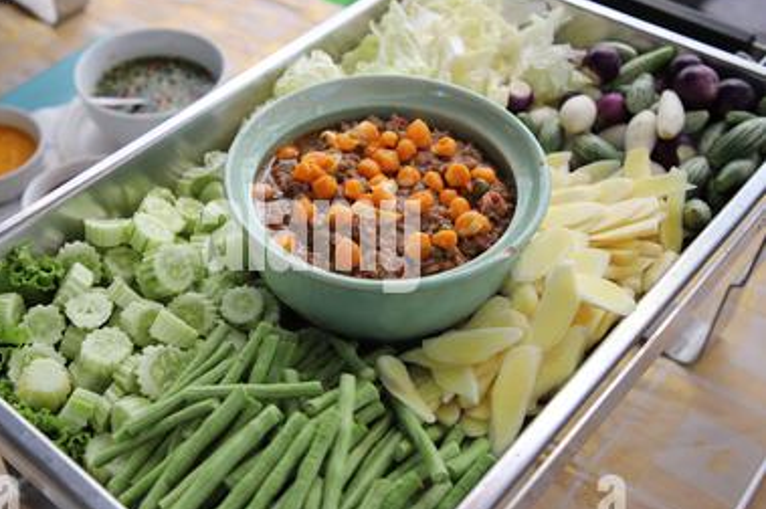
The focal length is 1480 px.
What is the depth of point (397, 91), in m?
1.00
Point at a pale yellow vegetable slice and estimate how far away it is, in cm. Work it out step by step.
Position in the image: (512, 394)
Endpoints: (496, 453), (526, 346)
Size in pixels = sqrt((526 - 496)^2 + (453 - 346)^2) = 111 px
True size: about 6.6 cm
Depth = focal length * true size / size in pixels = 1480 * 6.6 / 111 = 88.0 cm
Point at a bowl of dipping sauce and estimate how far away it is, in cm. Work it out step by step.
Position in the image: (146, 77)
Endpoints: (81, 97), (221, 53)
Size in pixels = sqrt((221 - 81)^2 + (97 - 53)^2) = 147 px
True size: about 11.7 cm
Depth = focal length * true size / size in pixels = 1480 * 11.7 / 147 = 117.8 cm
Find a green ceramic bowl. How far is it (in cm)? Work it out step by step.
Position in the image: (389, 295)
Endpoints: (235, 215), (546, 198)
Size in pixels = sqrt((546 - 235)^2 + (215 - 198)^2) = 311 px
True size: about 19.2 cm
Depth = focal length * true size / size in pixels = 1480 * 19.2 / 311 = 91.4 cm
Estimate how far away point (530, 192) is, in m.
0.92
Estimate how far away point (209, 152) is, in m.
1.05
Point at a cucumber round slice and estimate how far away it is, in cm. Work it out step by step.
Position in the image: (43, 384)
Endpoints: (15, 388), (69, 382)
Size in pixels = sqrt((69 - 15)^2 + (388 - 382)^2) = 54 px
True size: about 3.3 cm
Depth = focal length * true size / size in pixels = 1480 * 3.3 / 54 = 90.4 cm
